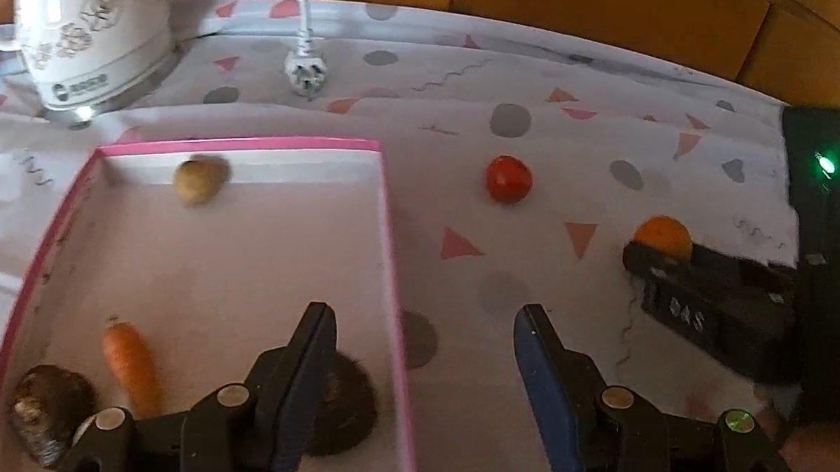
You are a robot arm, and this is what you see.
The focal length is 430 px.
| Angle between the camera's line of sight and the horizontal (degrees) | 50 |
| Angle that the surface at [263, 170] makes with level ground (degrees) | 72 |
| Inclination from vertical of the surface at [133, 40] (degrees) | 3 |
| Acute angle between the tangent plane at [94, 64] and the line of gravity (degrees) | 4 |
